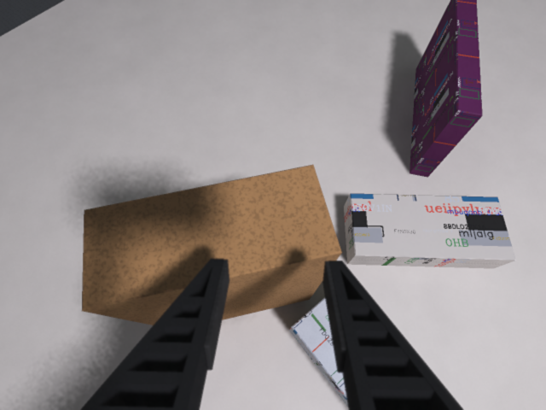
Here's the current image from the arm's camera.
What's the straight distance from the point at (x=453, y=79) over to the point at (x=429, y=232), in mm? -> 135 mm
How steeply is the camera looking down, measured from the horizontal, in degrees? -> 66°
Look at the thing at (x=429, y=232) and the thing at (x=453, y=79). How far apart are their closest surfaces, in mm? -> 37 mm
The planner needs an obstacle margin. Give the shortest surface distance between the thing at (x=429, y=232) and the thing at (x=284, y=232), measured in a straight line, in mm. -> 44 mm
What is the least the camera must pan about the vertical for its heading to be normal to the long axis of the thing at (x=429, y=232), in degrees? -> 2°
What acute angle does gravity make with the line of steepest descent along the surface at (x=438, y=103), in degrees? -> 0°
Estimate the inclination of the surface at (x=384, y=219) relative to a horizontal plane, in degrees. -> 0°
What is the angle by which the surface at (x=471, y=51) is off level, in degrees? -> 0°
